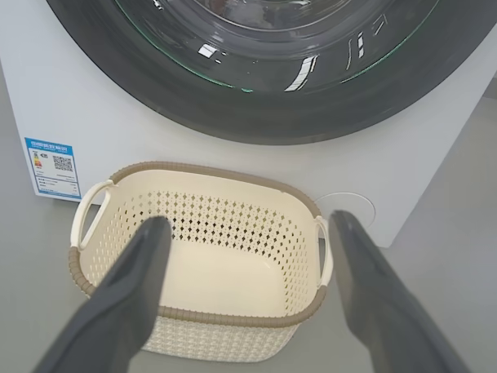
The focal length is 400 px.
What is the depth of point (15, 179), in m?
0.637
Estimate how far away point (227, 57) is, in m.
0.449
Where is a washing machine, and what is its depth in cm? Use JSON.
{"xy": [255, 16], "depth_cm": 45.1}
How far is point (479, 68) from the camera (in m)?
0.448
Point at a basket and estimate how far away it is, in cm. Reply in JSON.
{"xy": [245, 281], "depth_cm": 56.9}
